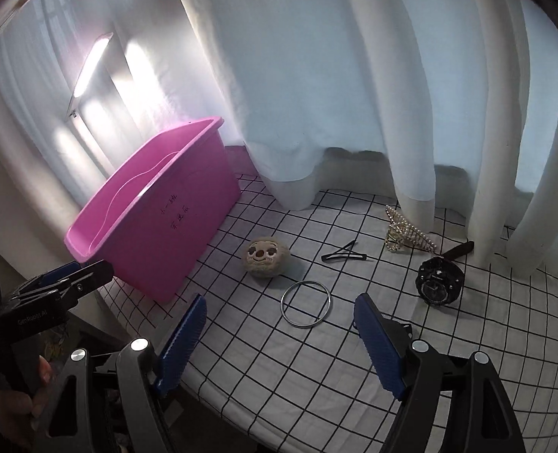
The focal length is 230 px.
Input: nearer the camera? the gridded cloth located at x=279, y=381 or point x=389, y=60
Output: point x=389, y=60
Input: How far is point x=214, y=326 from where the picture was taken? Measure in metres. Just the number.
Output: 0.330
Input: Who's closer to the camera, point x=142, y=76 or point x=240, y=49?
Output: point x=240, y=49
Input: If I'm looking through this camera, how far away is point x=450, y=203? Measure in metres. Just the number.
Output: 0.335
